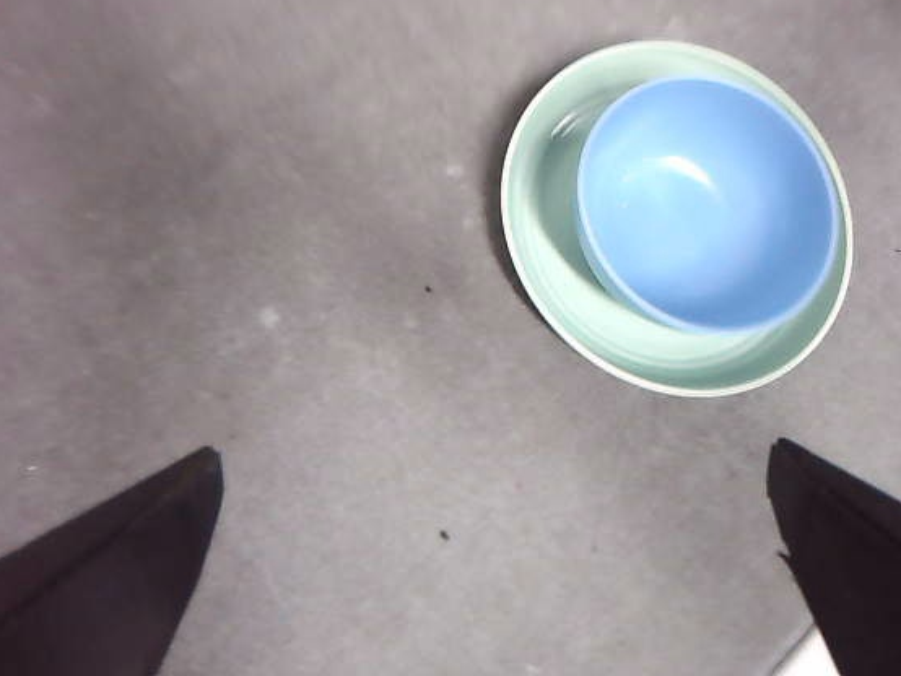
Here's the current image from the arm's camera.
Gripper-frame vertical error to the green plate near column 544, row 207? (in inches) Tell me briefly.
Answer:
Go 1.2 inches down.
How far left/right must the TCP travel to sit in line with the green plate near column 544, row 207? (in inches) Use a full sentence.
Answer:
Seen from the wrist camera, the green plate near column 544, row 207 is offset from the fingertips by 0.9 inches to the right.
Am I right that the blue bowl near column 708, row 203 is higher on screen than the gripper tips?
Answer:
Yes.
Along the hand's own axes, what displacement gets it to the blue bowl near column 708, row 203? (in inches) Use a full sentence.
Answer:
It's 4.7 inches to the right, 1.3 inches down and 12.3 inches forward in the gripper's frame.
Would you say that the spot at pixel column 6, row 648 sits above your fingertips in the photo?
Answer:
No.
